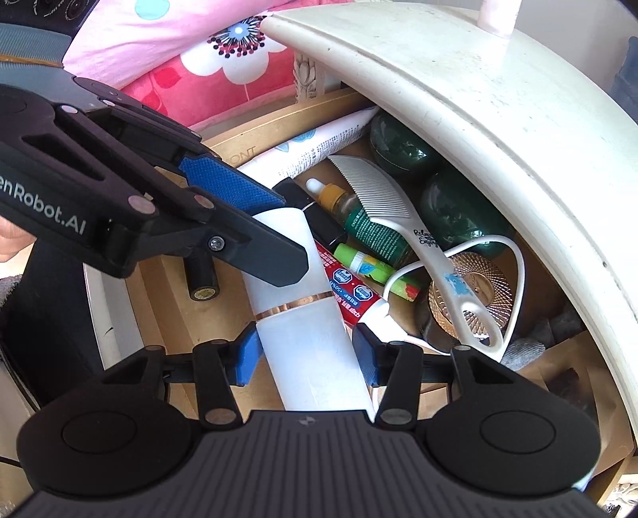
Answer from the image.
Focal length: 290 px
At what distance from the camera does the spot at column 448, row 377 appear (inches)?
3.2

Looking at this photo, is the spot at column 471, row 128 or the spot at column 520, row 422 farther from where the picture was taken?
spot at column 471, row 128

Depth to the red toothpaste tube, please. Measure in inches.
7.1

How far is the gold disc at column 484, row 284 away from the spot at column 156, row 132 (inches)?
7.8

